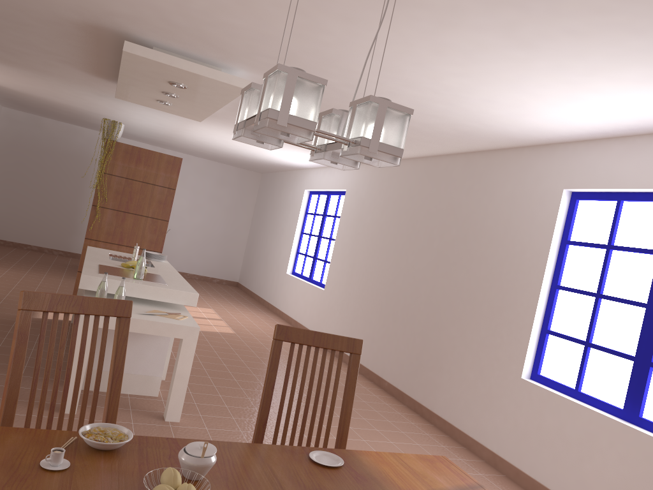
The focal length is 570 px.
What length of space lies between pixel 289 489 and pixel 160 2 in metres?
2.76

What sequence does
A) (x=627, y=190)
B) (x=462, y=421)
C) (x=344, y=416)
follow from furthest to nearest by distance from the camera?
(x=462, y=421) → (x=627, y=190) → (x=344, y=416)

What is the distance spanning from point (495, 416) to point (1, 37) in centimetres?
518

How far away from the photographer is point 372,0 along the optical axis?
2.57 metres

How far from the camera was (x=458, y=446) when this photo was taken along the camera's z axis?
457 cm

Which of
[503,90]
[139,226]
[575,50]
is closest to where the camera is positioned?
[575,50]

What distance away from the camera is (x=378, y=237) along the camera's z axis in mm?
6705

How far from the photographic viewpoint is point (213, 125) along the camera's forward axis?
23.3 ft

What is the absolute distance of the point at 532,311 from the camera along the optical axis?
422cm

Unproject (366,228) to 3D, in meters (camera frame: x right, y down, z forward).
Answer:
(0.50, -0.21, 7.05)

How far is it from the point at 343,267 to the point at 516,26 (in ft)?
16.8

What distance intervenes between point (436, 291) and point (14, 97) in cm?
719

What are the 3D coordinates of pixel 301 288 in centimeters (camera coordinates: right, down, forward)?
(-38, 67, 866)

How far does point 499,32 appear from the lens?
103 inches

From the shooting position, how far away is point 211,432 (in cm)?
370

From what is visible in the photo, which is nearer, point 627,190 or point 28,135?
point 627,190

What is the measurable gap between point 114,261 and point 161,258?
88 centimetres

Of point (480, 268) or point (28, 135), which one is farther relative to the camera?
point (28, 135)

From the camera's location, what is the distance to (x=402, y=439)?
442cm

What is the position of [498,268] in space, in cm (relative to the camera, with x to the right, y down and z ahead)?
(142, 20, 466)

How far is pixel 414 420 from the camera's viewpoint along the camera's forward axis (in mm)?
5017

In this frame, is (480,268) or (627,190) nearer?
(627,190)

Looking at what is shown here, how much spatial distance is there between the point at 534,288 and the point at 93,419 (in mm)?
3381
